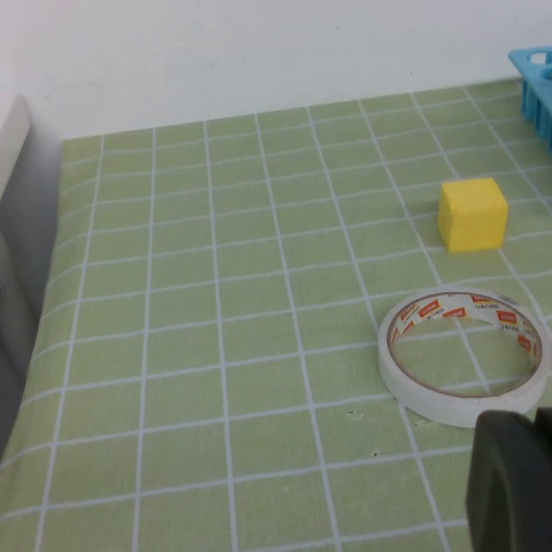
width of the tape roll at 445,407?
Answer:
9.9cm
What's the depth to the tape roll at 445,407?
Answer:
39.9cm
